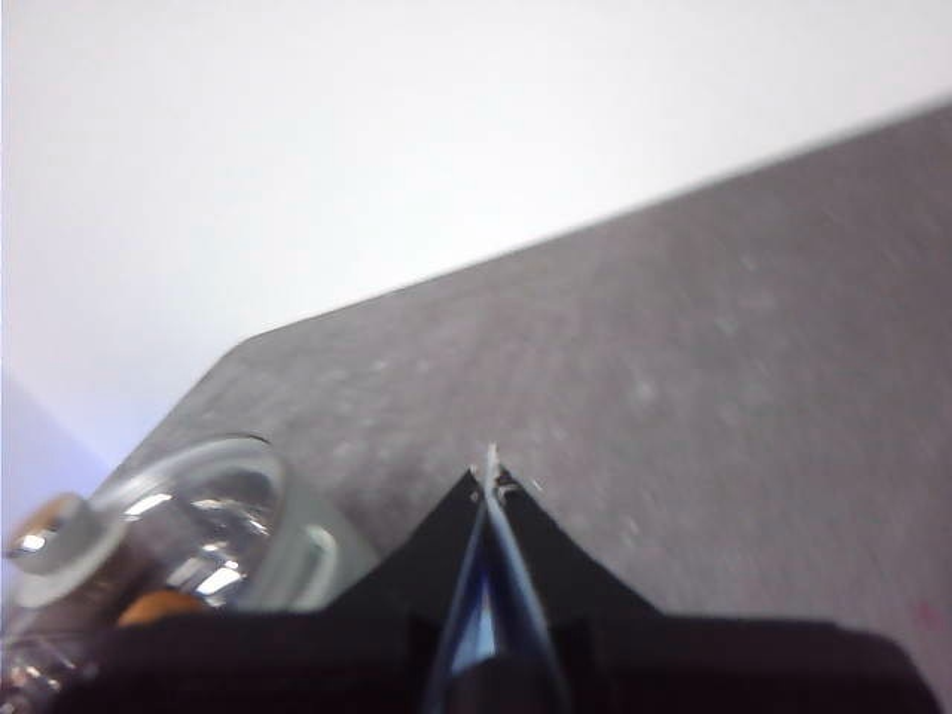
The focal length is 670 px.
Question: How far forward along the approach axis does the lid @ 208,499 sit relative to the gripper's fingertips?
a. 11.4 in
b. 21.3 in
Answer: a

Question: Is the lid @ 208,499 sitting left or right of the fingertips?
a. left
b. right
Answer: a

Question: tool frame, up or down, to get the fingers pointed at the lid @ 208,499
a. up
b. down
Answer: b

